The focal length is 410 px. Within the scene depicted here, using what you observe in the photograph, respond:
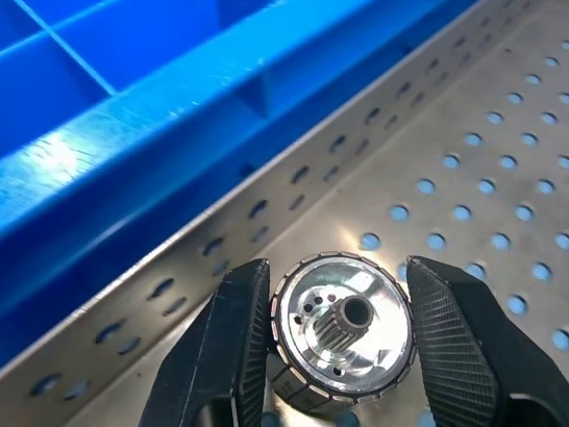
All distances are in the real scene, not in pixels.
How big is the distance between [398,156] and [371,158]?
11 mm

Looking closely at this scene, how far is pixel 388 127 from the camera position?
154 mm

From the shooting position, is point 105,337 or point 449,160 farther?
point 449,160

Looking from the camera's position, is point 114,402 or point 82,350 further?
point 114,402

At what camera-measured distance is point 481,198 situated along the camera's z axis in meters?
0.15

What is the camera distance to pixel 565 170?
163 millimetres

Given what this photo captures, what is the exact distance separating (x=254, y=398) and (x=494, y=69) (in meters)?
0.18

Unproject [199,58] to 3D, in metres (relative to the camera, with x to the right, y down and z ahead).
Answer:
(-0.018, -0.034, 0.091)

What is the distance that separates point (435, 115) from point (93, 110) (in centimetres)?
13.7

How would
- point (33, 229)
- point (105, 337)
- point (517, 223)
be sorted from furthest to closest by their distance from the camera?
point (517, 223), point (105, 337), point (33, 229)

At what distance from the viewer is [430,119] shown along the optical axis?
172mm

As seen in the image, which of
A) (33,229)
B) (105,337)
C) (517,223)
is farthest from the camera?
(517,223)

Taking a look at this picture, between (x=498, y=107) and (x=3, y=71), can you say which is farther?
(x=498, y=107)

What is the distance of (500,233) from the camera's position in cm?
14.7

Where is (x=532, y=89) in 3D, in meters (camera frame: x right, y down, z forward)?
(0.111, -0.056, 0.184)

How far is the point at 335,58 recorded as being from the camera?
111mm

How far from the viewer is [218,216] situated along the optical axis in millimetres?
98

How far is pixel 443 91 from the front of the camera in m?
0.18

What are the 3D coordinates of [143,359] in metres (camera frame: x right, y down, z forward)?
(-0.042, 0.044, 0.122)

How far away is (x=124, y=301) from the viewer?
0.09 m

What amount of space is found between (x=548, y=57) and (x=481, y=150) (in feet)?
0.24

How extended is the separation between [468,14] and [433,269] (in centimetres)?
9.4

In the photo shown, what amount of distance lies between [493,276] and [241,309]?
102mm
